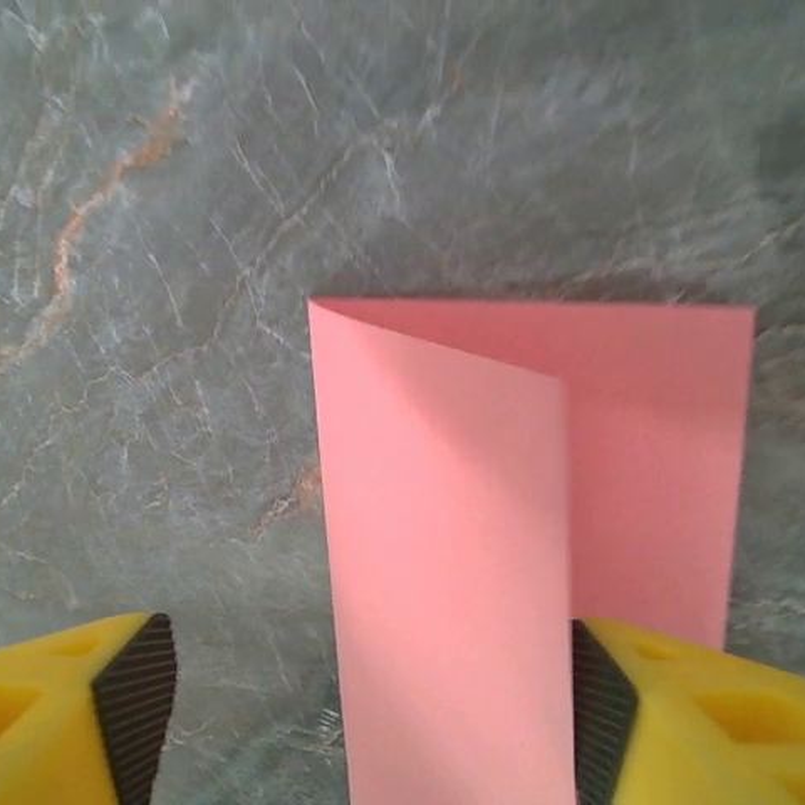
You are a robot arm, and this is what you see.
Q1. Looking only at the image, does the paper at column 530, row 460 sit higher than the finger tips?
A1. Yes.

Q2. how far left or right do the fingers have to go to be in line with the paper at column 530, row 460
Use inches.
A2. Just about 1.3 inches to the right.

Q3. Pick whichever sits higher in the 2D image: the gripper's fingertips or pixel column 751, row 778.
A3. In the 2D image, the gripper's fingertips appear higher than pixel column 751, row 778.

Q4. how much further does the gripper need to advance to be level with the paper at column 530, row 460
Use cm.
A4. About 4.6 centimetres, forward only.

